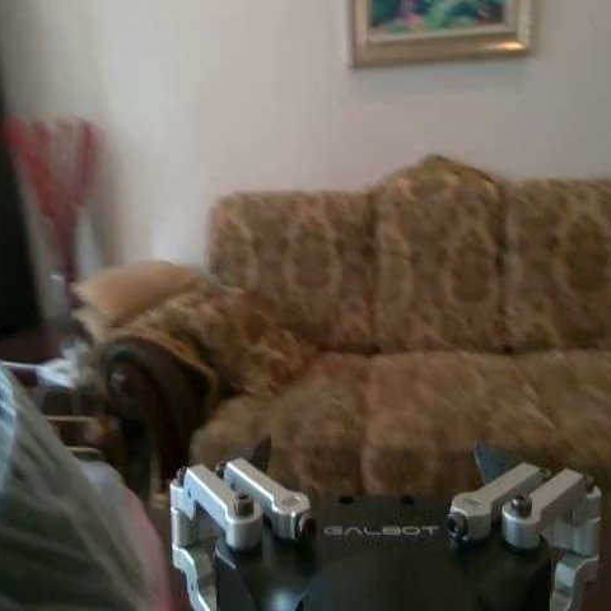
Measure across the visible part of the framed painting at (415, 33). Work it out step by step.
Physical span ≈ 79.1 cm
Edge pixels: (351, 33), (531, 33)
Span in pixels = 531 − 351 = 180 px
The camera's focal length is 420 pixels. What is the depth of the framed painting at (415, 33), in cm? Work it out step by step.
Depth = focal length × physical span ÷ span in pixels = 420 × 79.1 ÷ 180 = 184.6 cm
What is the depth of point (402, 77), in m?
1.921
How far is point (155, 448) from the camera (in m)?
1.345
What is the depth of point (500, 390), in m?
1.361
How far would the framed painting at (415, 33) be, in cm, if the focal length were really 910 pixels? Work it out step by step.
Depth = focal length × physical span ÷ span in pixels = 910 × 79.1 ÷ 180 = 399.9 cm
